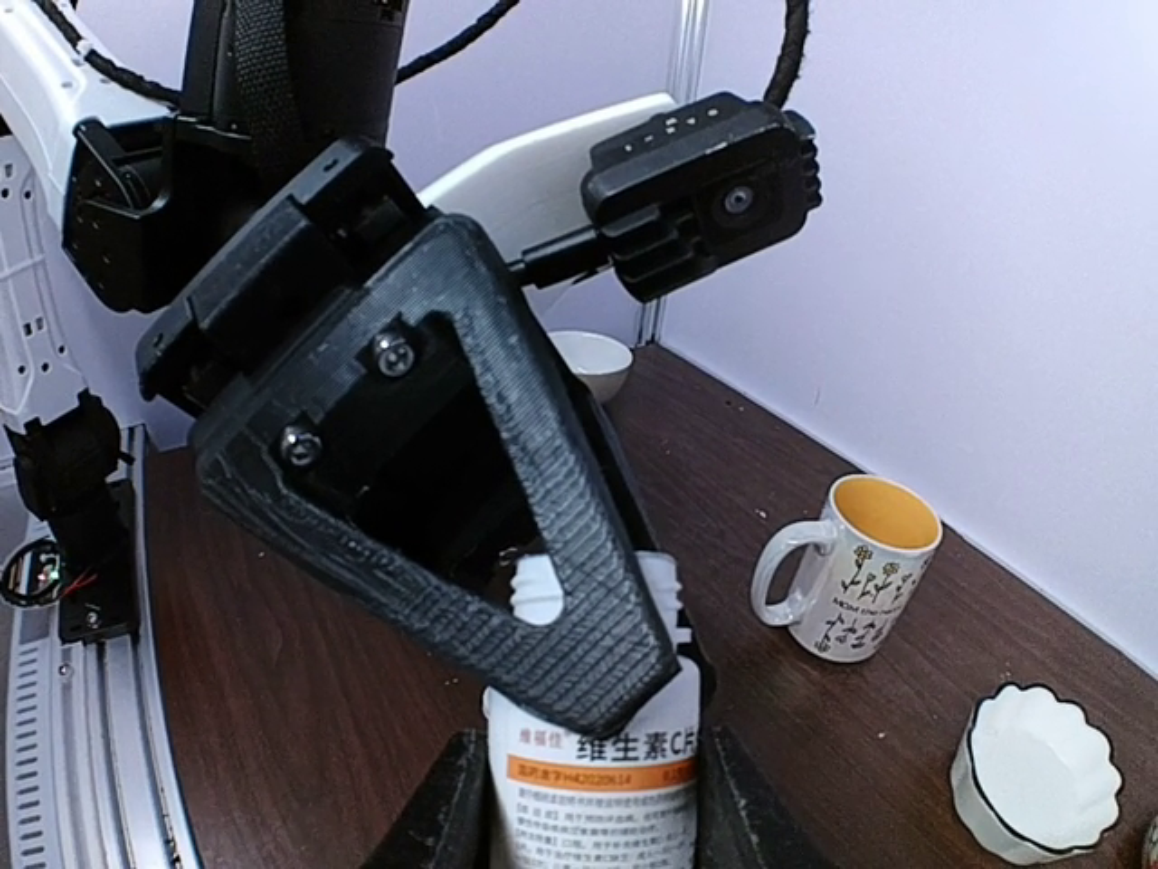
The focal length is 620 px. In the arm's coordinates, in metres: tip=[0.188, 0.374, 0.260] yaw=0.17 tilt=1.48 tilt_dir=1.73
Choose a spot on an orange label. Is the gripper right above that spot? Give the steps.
Orange label: at (594, 757)
Spot straight below the gripper: (597, 759)
Offset right in the picture ≈ -0.002 m
Offset up in the picture ≈ -0.010 m
Picture right, in the arm's axes = (cos(yaw), sin(yaw)) = (cos(0.17), sin(0.17)) = (0.986, 0.169)
Picture up, in the arm's axes = (-sin(yaw), cos(yaw)) = (-0.169, 0.986)
Move = offset right · picture right + offset up · picture up = -0.002 · (0.986, 0.169) + (-0.010) · (-0.169, 0.986) = (0.000, -0.010) m
New position = tip + move = (0.188, 0.374) + (0.000, -0.010) = (0.188, 0.364) m
Length of the move = √(0.000² + (-0.010)²) = 0.010 m
Lined up (within 0.02 m)? 0.010 < 0.02, so yes
